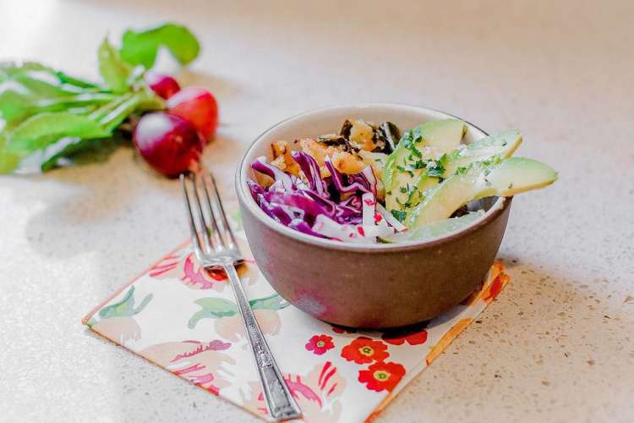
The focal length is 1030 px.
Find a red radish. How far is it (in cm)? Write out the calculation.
Location: (167, 143)
Opposite edges: (137, 123), (196, 162)
Span in the image = sqrt((196 - 137)^2 + (162 - 123)^2) = 71 px
True span ≈ 4.2 cm
Depth = focal length * true span / span in the image = 1030 * 4.2 / 71 = 60.9 cm
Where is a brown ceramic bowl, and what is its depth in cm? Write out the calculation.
Location: (370, 266)
Opposite edges: (238, 197), (477, 283)
Span in the image = sqrt((477 - 238)^2 + (283 - 197)^2) = 254 px
True span ≈ 10.6 cm
Depth = focal length * true span / span in the image = 1030 * 10.6 / 254 = 43.0 cm
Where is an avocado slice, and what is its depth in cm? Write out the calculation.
Location: (481, 186)
Opposite edges: (408, 213), (545, 164)
Span in the image = sqrt((545 - 408)^2 + (213 - 164)^2) = 145 px
True span ≈ 6.2 cm
Depth = focal length * true span / span in the image = 1030 * 6.2 / 145 = 44.0 cm
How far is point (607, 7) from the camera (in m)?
0.822
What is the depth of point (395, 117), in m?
0.509
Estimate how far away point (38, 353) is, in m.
0.471
